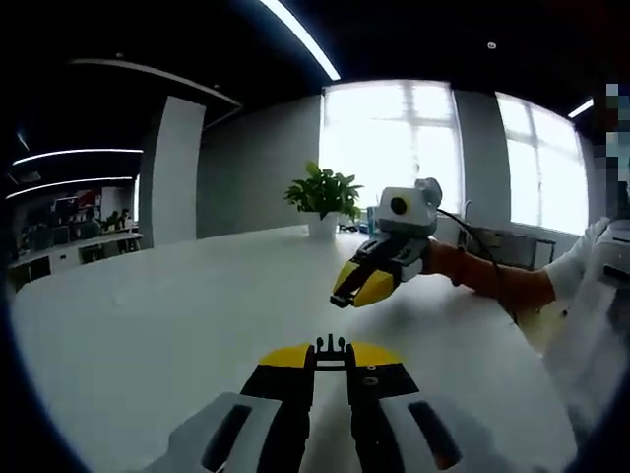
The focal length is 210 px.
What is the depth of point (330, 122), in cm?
232.2
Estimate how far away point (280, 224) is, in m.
2.703
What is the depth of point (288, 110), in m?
2.442
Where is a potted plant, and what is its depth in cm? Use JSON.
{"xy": [325, 196], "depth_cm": 90.6}
